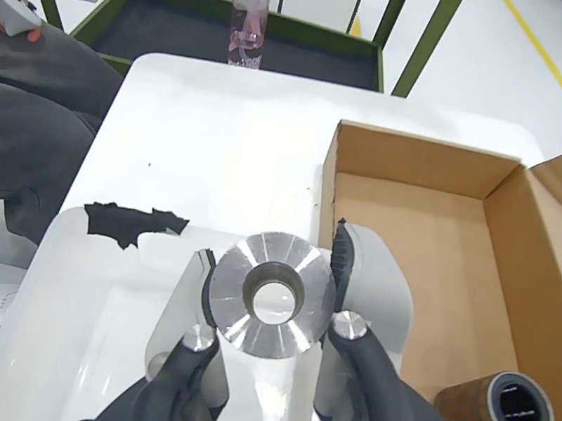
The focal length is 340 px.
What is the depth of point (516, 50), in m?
2.07
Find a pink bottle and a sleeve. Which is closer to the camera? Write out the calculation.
Pink bottle: at (249, 11), depth ≈ 65.8 cm
Sleeve: at (499, 411), depth ≈ 22.2 cm
Comparison: 22.2 < 65.8
Closer to the camera: sleeve
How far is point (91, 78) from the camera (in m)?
0.54
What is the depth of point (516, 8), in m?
2.48
